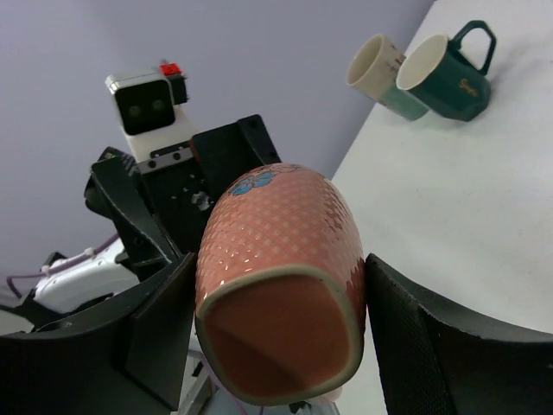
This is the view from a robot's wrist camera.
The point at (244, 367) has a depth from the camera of 11.0cm.
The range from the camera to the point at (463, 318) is 7.4cm.
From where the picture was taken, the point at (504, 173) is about 40.2cm away.
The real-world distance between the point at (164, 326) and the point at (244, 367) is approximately 2.9cm.
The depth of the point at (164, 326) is 10.3cm.
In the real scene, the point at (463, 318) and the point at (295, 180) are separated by 8.9cm, point to point.
